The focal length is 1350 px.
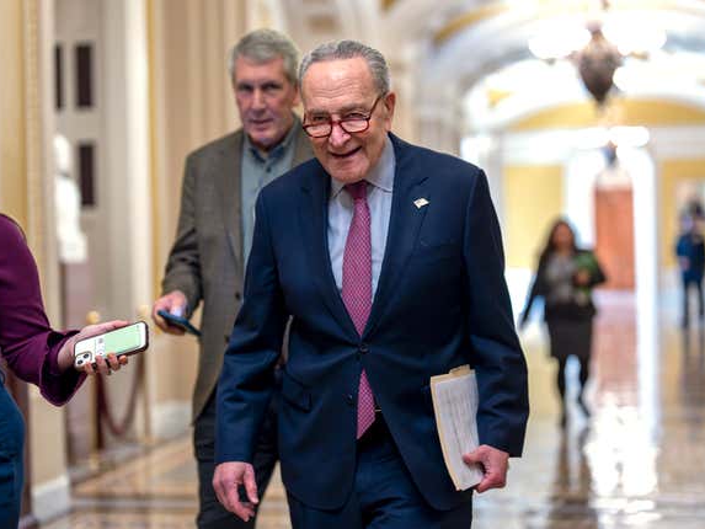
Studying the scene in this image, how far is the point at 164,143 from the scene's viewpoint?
10133 mm

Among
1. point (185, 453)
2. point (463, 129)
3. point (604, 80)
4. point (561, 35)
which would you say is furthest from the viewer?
point (463, 129)

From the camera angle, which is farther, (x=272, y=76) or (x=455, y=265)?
(x=272, y=76)

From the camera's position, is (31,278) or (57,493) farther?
(57,493)

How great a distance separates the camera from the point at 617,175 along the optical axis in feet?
114

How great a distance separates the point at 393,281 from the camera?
9.64 feet

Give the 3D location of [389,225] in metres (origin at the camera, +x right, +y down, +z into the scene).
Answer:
(0.08, -0.09, 2.99)

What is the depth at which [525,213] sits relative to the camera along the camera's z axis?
35.4m

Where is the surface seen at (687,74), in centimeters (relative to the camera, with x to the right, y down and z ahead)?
(742, -421, 2999)

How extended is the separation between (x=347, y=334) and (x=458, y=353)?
10.3 inches

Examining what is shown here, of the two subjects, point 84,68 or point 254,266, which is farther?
point 84,68

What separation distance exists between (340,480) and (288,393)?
0.82 ft

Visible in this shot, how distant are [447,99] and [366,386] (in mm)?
19780

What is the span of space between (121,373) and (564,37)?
9633mm

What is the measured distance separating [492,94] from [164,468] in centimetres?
2366

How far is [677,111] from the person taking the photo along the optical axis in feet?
110

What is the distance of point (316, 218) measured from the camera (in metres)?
3.05

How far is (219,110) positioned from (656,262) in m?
24.3

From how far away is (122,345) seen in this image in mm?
2726

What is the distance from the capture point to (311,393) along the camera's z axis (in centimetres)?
301

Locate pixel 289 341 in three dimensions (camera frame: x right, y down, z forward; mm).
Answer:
(-145, 178, 3124)

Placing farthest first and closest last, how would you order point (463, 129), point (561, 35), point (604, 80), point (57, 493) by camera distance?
point (463, 129), point (561, 35), point (604, 80), point (57, 493)

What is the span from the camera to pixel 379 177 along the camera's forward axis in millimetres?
3057
